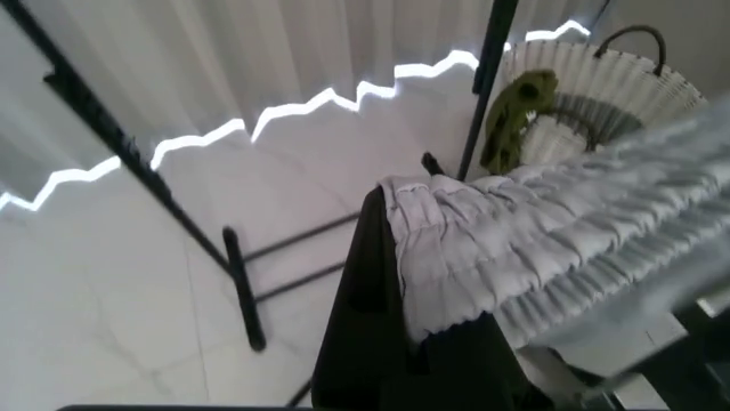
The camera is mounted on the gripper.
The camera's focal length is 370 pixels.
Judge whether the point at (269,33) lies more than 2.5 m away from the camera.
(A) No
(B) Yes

(A)

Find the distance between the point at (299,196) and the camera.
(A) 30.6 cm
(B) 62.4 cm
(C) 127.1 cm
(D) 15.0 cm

(C)

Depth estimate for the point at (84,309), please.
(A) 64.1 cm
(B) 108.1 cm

(B)

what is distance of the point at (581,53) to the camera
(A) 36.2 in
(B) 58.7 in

(A)

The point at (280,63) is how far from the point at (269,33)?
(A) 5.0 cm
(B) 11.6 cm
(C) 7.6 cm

(B)

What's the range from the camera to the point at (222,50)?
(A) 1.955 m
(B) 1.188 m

(B)

